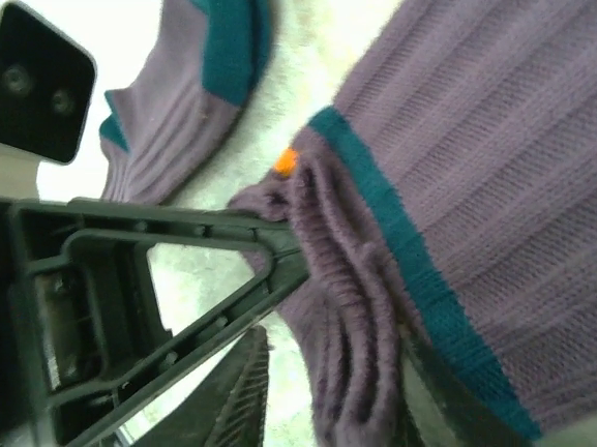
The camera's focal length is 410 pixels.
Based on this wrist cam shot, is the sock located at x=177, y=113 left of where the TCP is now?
Yes.

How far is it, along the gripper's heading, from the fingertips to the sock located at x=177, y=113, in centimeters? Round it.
About 12 cm.

